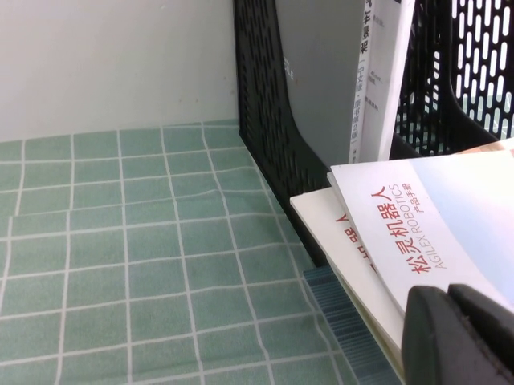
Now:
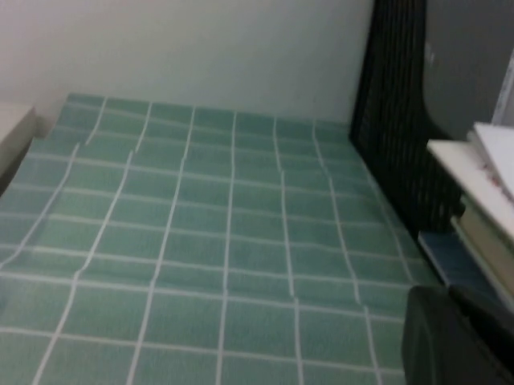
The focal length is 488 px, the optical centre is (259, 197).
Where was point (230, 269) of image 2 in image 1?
[133, 343]
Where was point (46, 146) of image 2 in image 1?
out of view
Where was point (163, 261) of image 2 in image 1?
[64, 353]
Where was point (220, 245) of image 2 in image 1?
[120, 314]
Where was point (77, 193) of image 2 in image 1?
out of view
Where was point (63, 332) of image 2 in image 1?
out of view
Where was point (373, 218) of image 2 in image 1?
[269, 235]
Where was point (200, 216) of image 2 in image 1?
[95, 283]
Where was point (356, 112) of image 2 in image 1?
[241, 110]
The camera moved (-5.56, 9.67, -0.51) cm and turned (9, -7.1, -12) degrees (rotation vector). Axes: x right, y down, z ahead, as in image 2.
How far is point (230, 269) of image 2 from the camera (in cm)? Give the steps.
In image 1: (133, 343)
Lens distortion: small
Corrected for the turn = (133, 343) rotated by (-9, 7.1, 12) degrees = (154, 401)
Parallax in y = 401 - 269 = 132 px
Pixels from centre = 401 - 197 = 204 px
Depth = (focal length · move down - pixels from centre · move ahead) / parallax = (488 · 9.67 - 204 · (-0.51)) / 132 = (4718.96 - (-104.04)) / 132 = 4823 / 132 = 36.5 cm
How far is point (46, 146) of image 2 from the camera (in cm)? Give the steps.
In image 1: out of view, so can't triangulate
Depth by eye ≈ 47.9 cm
